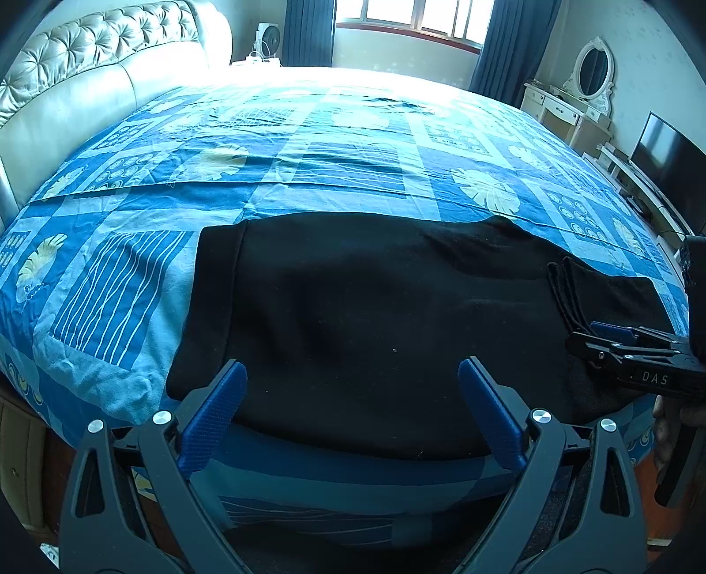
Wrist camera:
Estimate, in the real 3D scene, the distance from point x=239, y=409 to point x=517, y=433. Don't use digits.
one hundred thirty-eight millimetres
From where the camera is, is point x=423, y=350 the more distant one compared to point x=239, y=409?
yes
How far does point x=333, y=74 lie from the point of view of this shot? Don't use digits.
nine hundred thirty-one millimetres
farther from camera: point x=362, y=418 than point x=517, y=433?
yes
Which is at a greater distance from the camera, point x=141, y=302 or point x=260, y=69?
point x=260, y=69
